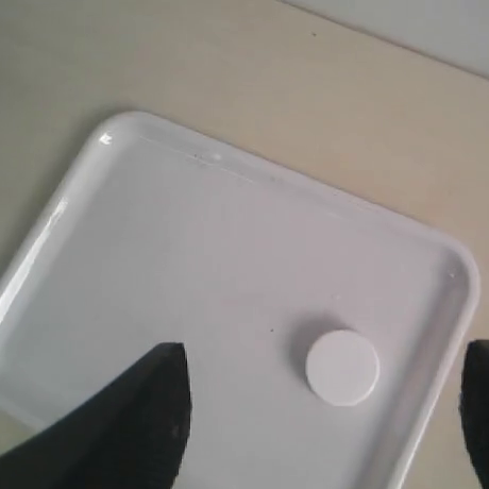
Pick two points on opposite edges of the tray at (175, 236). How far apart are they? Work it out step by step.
True size ≈ 26.1 cm
Opposite edges: (19, 250), (426, 420)
Size in the image = sqrt((426 - 19)^2 + (420 - 250)^2) = 441 px
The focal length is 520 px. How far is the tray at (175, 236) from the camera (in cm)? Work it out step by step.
Depth = focal length * true size / size in the image = 520 * 26.1 / 441 = 30.8 cm
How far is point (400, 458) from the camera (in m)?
0.27
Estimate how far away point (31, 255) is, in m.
0.33
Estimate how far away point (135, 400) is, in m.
0.09
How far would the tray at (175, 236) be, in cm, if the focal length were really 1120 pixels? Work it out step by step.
Depth = focal length * true size / size in the image = 1120 * 26.1 / 441 = 66.3 cm
